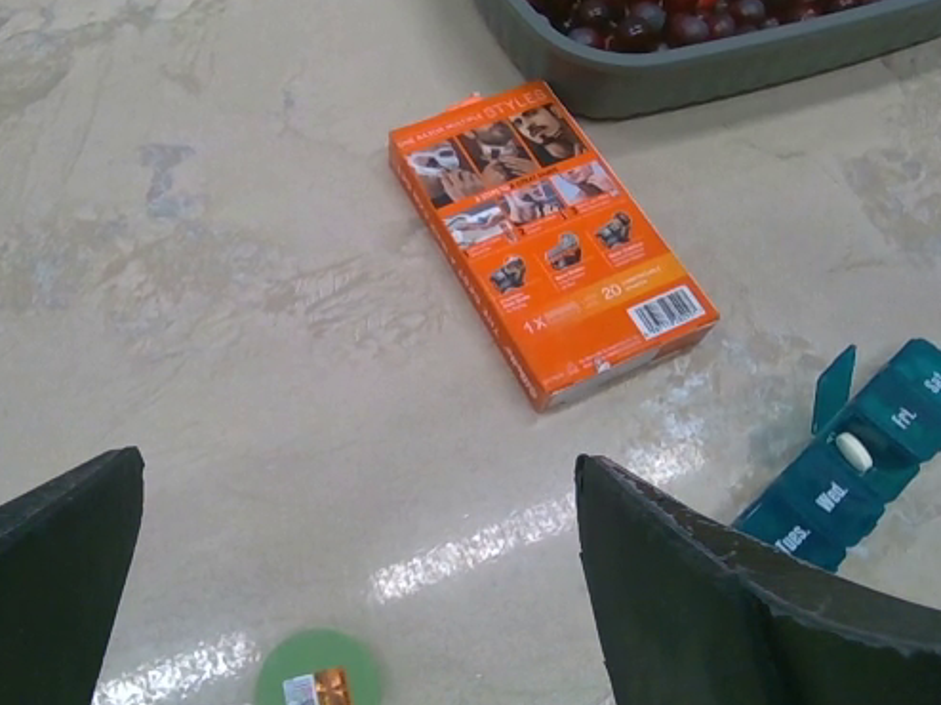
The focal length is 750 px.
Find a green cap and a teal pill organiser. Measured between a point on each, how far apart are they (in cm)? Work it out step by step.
Green cap: at (319, 694), depth ≈ 29.2 cm
Teal pill organiser: at (871, 458), depth ≈ 33.0 cm
Offset in the image plane ≈ 25.9 cm
Depth offset = 33.0 − 29.2 = 3.8 cm
Distance = √(offset in the image plane² + depth offset²) = √(25.9² + 3.8²) = 26.2 cm
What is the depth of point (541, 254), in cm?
37.5
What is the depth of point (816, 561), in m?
0.309
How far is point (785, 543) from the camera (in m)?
0.311
